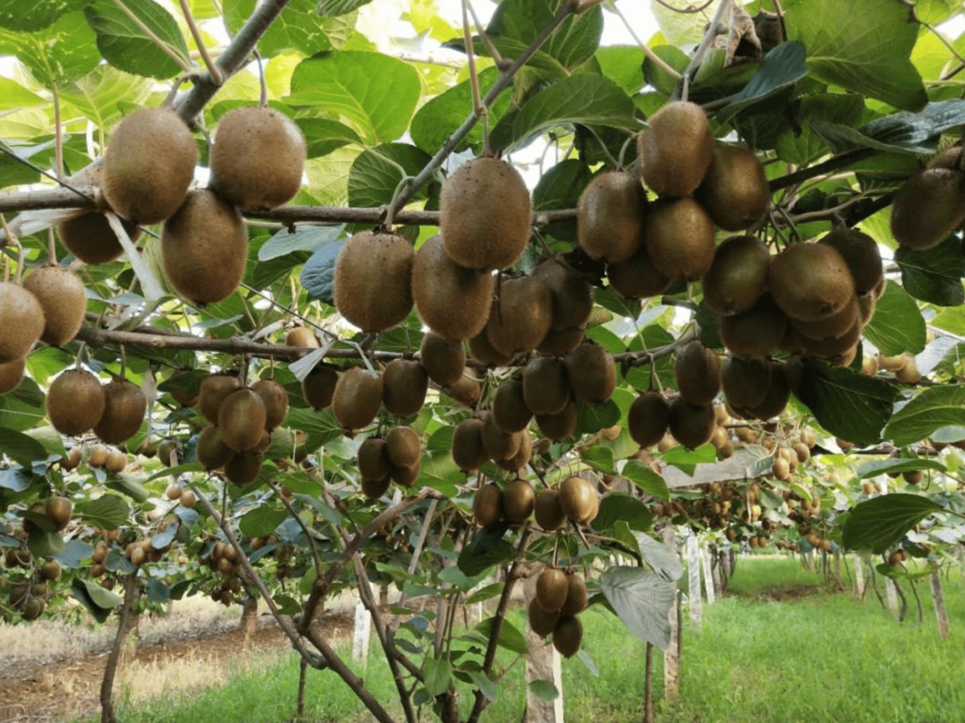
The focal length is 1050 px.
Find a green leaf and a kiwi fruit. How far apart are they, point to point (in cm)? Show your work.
Green leaf: pixel (567, 110), depth ≈ 67.2 cm
Kiwi fruit: pixel (205, 248), depth ≈ 63.1 cm
Difference across the image ≈ 24.1 cm
Depth difference = 67.2 - 63.1 = 4.1 cm
Distance = √(difference across the image² + depth difference²) = √(24.1² + 4.1²) = 24.4 cm
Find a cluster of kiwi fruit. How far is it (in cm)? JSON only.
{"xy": [559, 608], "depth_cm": 131.0}
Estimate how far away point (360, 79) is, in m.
0.82
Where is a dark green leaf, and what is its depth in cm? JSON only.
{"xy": [885, 520], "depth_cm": 118.3}
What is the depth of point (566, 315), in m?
0.75
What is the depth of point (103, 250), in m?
0.70
